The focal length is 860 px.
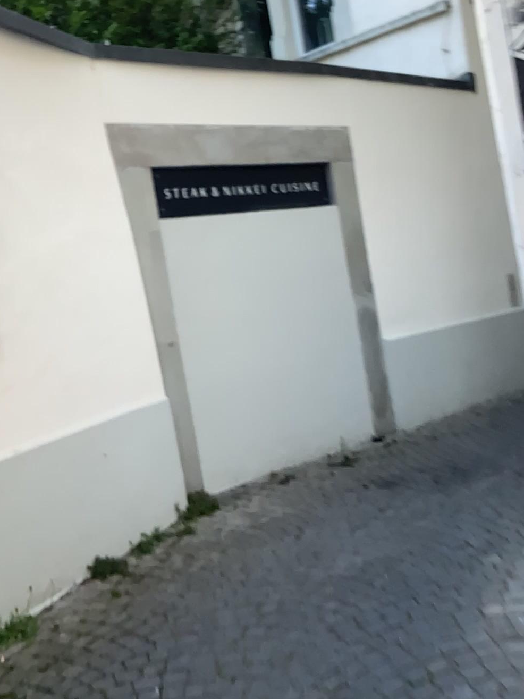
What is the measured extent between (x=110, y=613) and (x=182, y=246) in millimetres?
2188

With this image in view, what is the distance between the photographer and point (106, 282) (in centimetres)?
430

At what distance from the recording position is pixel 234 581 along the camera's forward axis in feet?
11.3

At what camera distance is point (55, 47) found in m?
4.22

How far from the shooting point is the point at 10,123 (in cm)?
379

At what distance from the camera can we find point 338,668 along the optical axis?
2.63 m

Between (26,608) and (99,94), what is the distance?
256 cm

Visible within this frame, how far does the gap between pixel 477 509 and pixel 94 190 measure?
2.41 metres

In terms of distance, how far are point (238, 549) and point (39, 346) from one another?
124 centimetres

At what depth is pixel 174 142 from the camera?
484 centimetres

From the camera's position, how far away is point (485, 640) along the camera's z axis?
105 inches

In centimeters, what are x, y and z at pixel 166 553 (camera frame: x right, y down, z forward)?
(-42, 90, 389)

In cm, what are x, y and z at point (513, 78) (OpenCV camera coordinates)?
(79, -85, 262)

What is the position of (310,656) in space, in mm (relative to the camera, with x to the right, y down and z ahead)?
(151, 955, 2732)

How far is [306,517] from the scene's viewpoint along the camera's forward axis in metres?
4.16

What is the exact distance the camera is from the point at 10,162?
3.74 metres

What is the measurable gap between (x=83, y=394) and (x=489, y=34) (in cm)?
235
